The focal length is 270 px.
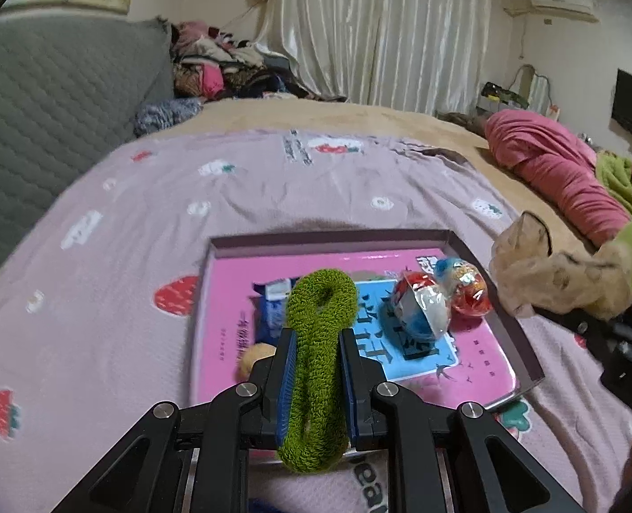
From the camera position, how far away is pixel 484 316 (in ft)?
0.85

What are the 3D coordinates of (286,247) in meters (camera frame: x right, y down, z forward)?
(-0.034, -0.010, 0.310)

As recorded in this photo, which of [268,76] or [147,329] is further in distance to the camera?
[268,76]

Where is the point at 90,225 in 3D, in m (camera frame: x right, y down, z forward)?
(-0.356, -0.053, 0.324)

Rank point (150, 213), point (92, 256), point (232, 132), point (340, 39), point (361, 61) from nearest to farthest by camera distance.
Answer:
point (92, 256) < point (150, 213) < point (232, 132) < point (340, 39) < point (361, 61)

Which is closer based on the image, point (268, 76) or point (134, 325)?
point (134, 325)

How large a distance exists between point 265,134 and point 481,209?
1.760 feet

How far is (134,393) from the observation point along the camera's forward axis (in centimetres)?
16.9

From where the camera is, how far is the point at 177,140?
616mm

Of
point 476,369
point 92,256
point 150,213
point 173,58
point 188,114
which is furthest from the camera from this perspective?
point 173,58

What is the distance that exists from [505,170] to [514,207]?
1.086 feet

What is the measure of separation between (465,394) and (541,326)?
159 millimetres

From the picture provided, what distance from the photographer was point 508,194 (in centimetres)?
55.7

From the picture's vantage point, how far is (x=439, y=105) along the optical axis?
2.33 meters

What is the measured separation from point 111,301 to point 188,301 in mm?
94

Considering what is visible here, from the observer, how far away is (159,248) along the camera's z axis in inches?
11.91

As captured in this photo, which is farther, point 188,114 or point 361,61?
point 361,61

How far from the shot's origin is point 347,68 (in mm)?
2008

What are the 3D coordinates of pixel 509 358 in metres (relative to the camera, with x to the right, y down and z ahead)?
(0.197, 0.103, 0.215)

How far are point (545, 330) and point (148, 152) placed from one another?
836 mm

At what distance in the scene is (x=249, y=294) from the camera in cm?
26.8

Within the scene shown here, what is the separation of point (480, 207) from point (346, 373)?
492 millimetres

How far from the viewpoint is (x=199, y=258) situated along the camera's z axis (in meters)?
0.30
